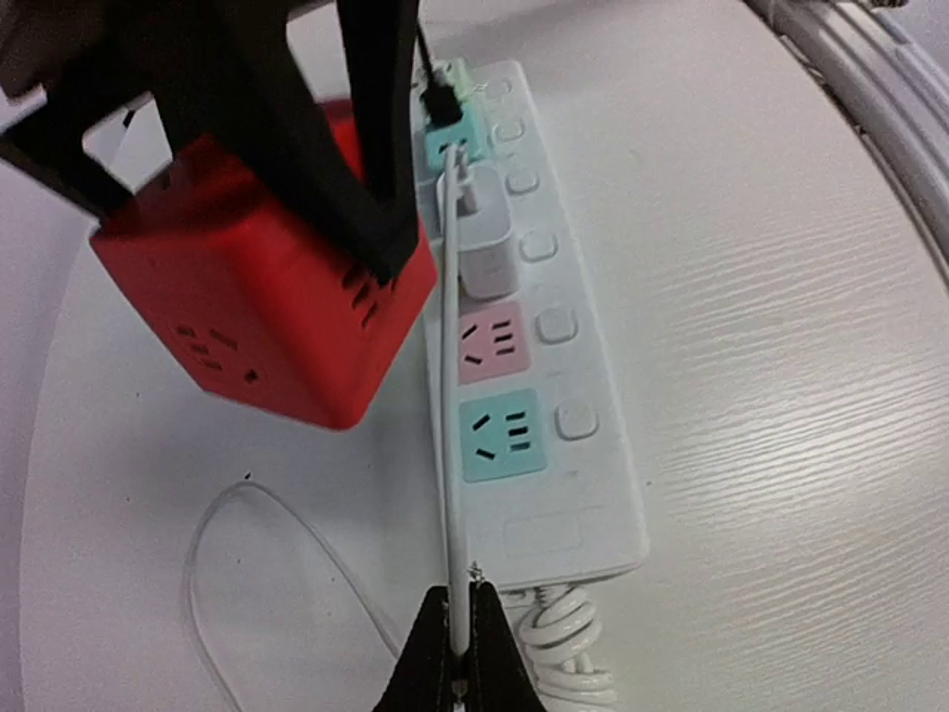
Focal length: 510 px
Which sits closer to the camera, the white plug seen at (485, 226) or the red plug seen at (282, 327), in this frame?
The red plug, it seems.

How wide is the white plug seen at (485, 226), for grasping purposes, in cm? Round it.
Around 2 cm, I'd say.

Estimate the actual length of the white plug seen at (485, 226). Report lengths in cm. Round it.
Probably 6 cm.

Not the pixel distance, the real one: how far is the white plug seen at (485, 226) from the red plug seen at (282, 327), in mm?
Roughly 115 mm in a straight line.

